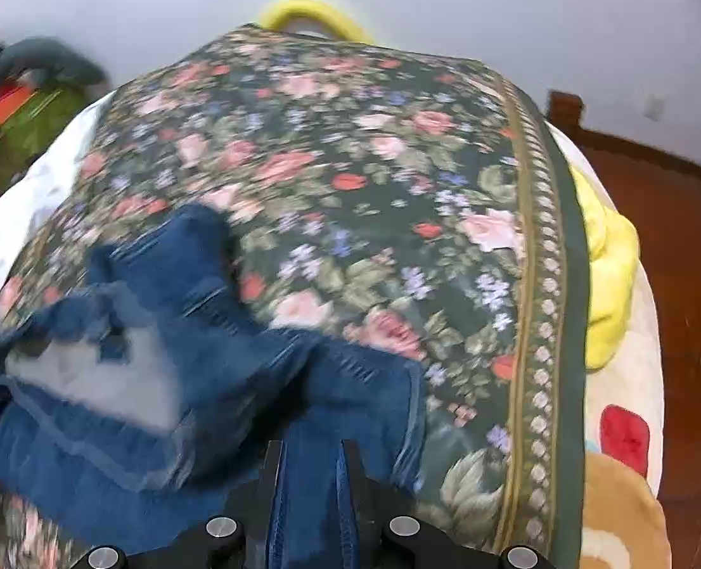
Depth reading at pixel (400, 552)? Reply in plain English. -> It's roughly 62 millimetres from the lens.
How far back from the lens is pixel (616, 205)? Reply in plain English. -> Maybe 1089 millimetres.
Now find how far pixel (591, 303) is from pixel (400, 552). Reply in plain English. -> About 289 millimetres apart.
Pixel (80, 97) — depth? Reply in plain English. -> Somewhere near 1267 millimetres.
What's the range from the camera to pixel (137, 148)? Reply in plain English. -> Approximately 498 millimetres.
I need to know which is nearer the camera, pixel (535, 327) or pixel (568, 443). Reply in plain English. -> Should be pixel (568, 443).
